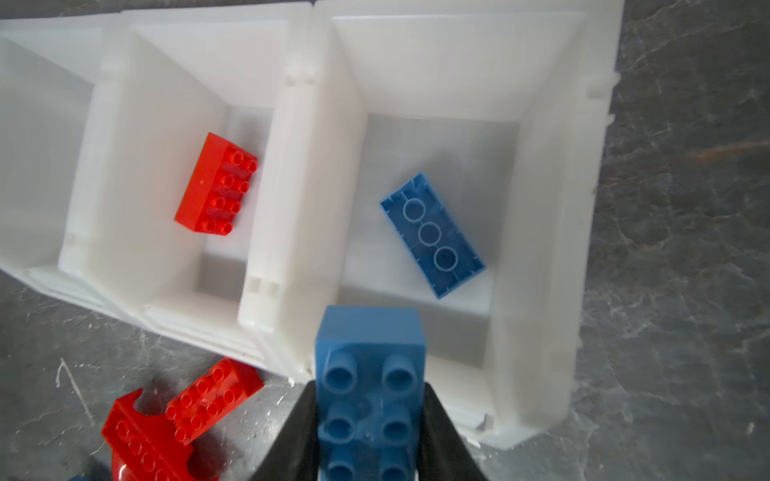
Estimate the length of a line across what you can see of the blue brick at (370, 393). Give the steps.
True size ≈ 3.0 cm
Opposite edges: (315, 393), (423, 393)
Size in pixels = 423 − 315 = 108 px
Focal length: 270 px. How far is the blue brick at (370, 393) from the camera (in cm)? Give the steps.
Depth = focal length × true size ÷ size in pixels = 270 × 3.0 ÷ 108 = 7.5 cm
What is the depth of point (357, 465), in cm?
7.7
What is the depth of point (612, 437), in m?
0.149
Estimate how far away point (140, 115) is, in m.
0.160
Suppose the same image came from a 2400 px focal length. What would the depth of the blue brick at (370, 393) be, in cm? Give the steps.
Depth = focal length × true size ÷ size in pixels = 2400 × 3.0 ÷ 108 = 66.7 cm
